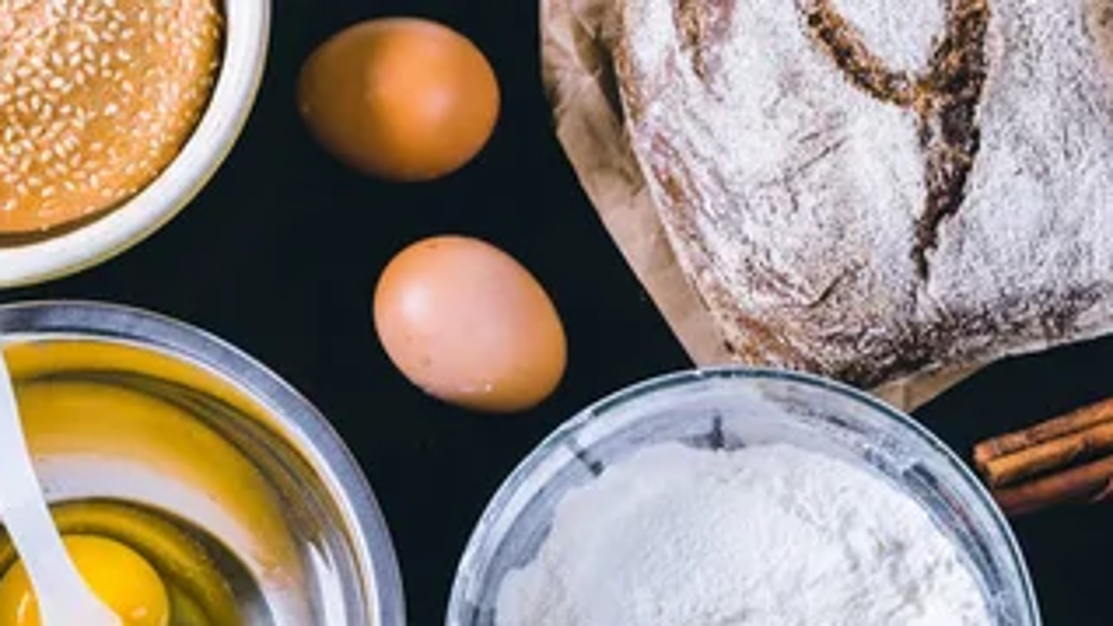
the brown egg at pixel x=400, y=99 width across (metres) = 0.046
